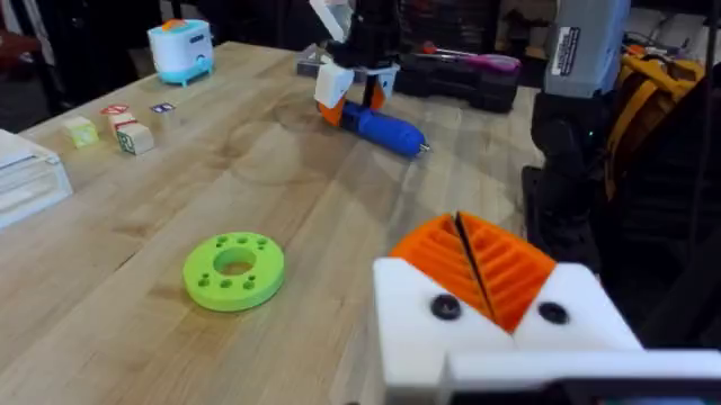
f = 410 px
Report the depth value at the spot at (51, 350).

312mm from the camera.

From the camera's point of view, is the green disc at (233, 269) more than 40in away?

no

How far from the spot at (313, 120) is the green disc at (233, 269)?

It comes to 360mm.

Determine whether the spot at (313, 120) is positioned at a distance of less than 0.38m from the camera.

no

